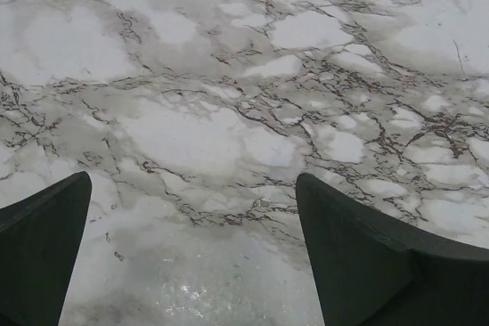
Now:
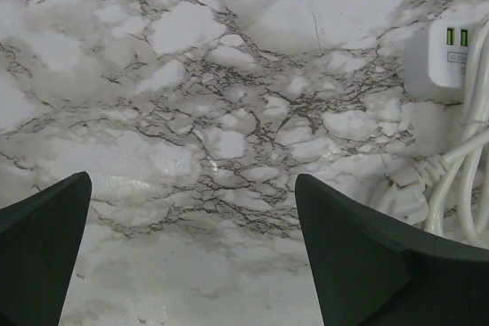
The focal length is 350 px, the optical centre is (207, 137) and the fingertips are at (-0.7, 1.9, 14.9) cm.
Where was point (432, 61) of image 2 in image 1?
out of view
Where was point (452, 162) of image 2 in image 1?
out of view
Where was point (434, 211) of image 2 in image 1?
out of view
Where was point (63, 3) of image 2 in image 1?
out of view
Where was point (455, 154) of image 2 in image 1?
out of view
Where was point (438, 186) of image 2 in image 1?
out of view
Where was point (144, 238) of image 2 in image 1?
[214, 229]
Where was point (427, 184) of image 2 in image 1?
out of view
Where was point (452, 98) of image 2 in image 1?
out of view
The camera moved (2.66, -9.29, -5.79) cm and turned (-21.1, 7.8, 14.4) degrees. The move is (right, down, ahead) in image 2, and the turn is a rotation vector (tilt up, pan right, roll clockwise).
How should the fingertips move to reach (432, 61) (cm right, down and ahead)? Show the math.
Same point in image 1: out of view, so can't triangulate
Depth ≈ 23.9 cm
Right of the camera ≈ 15.5 cm
Down from the camera ≈ -5.3 cm
From the fingertips = (right, down, depth) − fingertips = (15.5, -5.3, 23.9) − (-0.7, 1.9, 14.9) = (16.2, -7.2, 9.0) cm
Would the fingertips close on that exact spot? no
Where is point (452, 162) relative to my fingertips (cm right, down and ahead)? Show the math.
Same point in image 1: out of view, so can't triangulate
Depth ≈ 23.6 cm
Right of the camera ≈ 16.8 cm
Down from the camera ≈ 1.7 cm
From the fingertips = (right, down, depth) − fingertips = (16.8, 1.7, 23.6) − (-0.7, 1.9, 14.9) = (17.5, -0.2, 8.7) cm
Would the fingertips close on that exact spot? no
